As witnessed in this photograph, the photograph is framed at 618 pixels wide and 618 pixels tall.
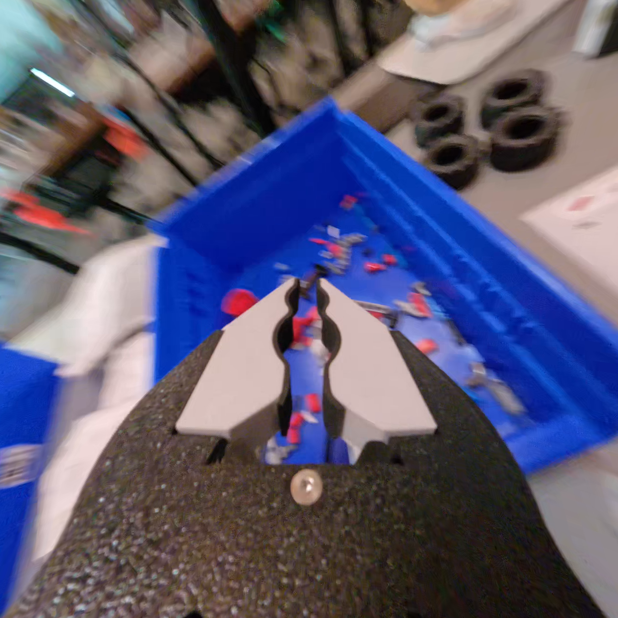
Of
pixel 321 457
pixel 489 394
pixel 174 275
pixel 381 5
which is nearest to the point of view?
pixel 489 394

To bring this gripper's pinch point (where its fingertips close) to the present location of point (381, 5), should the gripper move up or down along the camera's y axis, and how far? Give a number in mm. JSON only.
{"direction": "up", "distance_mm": 2091}

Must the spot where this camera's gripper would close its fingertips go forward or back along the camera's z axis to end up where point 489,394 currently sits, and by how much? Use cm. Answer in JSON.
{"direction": "forward", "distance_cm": 2.3}

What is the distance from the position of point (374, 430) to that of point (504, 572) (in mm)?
30

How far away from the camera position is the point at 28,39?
2.91 metres

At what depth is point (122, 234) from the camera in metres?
2.17

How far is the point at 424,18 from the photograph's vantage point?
35.2cm

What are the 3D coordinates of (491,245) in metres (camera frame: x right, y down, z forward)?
(0.087, -0.030, 0.124)

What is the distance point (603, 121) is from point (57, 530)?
21.63 inches

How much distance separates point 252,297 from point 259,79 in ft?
5.66

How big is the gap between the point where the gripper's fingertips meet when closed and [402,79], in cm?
40.5

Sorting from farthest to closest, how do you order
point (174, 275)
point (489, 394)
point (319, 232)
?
point (319, 232) > point (174, 275) > point (489, 394)

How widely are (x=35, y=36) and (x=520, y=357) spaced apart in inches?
204.88

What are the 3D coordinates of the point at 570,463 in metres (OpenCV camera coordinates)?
(0.151, 0.089, 0.150)

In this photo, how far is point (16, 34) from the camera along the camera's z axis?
2915 millimetres

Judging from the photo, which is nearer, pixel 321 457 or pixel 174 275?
pixel 321 457

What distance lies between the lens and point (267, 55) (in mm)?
2089

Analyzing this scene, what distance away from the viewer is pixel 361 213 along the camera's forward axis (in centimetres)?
28.7

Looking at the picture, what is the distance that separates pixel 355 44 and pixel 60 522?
234.8 centimetres

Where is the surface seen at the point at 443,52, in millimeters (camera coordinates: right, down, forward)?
(182, -348, 351)

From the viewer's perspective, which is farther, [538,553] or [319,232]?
[319,232]

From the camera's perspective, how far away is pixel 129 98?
1113 mm

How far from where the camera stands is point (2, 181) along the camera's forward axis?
1.09 meters

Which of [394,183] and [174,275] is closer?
[394,183]

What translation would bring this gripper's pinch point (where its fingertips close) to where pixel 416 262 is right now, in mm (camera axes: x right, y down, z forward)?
(88, -23, 60)

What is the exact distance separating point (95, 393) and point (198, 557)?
16.13 inches

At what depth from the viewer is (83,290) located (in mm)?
405
